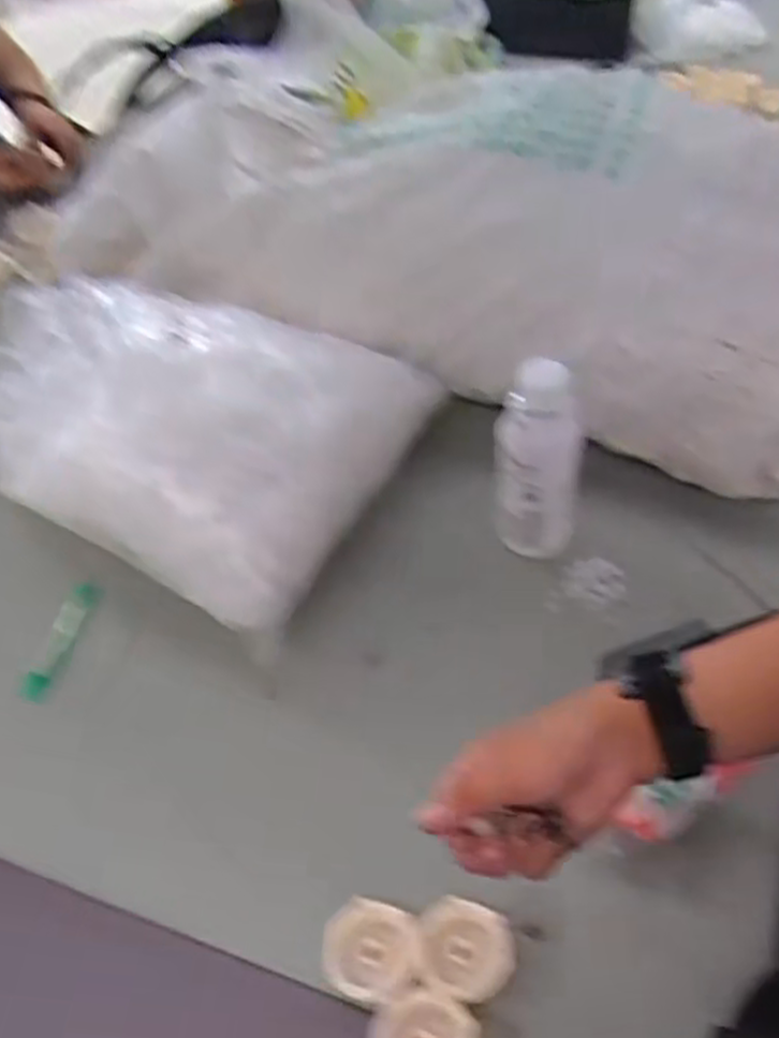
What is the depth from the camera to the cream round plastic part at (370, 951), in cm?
56.3
